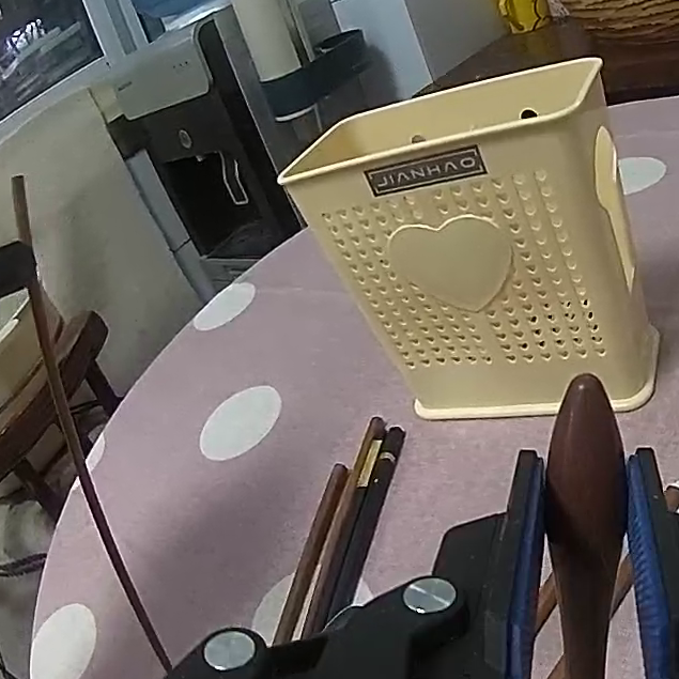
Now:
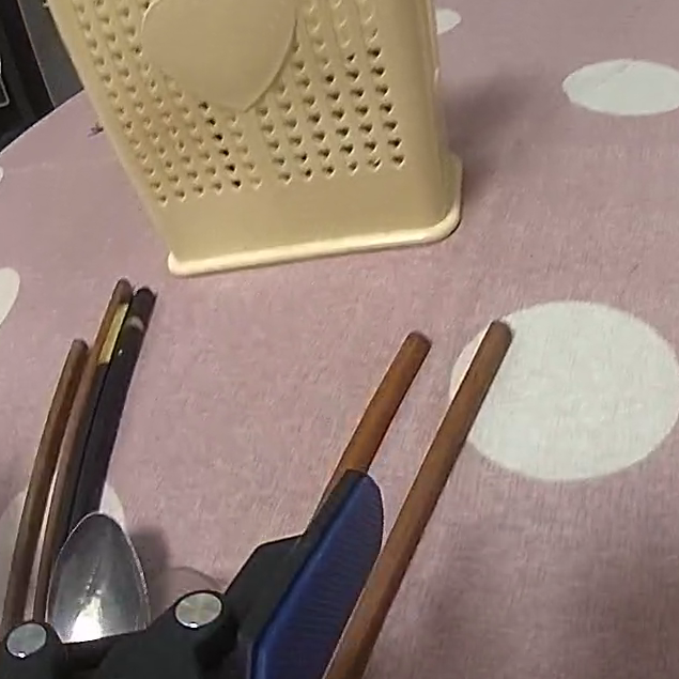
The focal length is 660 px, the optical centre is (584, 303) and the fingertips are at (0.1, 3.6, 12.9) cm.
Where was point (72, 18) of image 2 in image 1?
[327, 234]
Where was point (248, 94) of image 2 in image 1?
[478, 301]
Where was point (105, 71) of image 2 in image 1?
[358, 273]
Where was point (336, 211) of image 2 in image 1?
[552, 383]
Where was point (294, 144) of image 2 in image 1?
[517, 336]
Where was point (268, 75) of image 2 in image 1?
[493, 289]
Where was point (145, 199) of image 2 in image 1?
[395, 359]
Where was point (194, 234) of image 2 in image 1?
[436, 390]
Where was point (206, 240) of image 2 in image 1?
[447, 395]
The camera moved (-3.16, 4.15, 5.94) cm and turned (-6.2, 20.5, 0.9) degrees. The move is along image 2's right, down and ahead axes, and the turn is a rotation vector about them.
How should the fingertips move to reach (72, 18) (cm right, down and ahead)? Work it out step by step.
In image 1: (327, 234)
Lens distortion: too large to triangulate
Estimated depth ≈ 15.8 cm
Right of the camera ≈ -17.6 cm
Down from the camera ≈ -9.7 cm
Offset = (right, down, depth) - fingertips = (-17.6, -9.7, 15.8) - (0.1, 3.6, 12.9) = (-17.7, -13.3, 2.9) cm
Would closing now pinch that exact spot? no
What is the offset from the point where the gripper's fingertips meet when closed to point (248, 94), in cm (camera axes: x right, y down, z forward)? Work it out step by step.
In image 1: (478, 301)
Lens distortion: too large to triangulate
Estimated depth ≈ 19.5 cm
Right of the camera ≈ -11.4 cm
Down from the camera ≈ -7.1 cm
Offset = (right, down, depth) - fingertips = (-11.4, -7.1, 19.5) - (0.1, 3.6, 12.9) = (-11.5, -10.7, 6.6) cm
Would closing now pinch that exact spot? no
